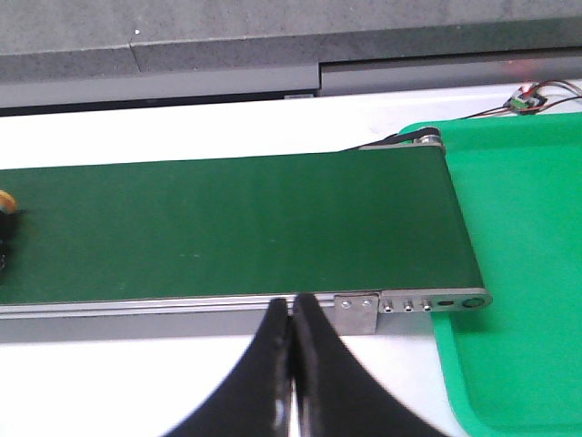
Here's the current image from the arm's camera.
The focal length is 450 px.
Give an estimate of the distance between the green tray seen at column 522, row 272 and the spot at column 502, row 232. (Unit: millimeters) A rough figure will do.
approximately 44 mm

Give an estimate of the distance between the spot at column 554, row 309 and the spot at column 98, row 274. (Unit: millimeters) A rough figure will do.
approximately 377 mm

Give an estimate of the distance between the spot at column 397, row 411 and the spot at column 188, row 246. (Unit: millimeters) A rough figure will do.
approximately 321 mm

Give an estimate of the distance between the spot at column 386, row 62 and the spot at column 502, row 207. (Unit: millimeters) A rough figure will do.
approximately 233 mm

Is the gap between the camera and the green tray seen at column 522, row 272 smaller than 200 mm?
no

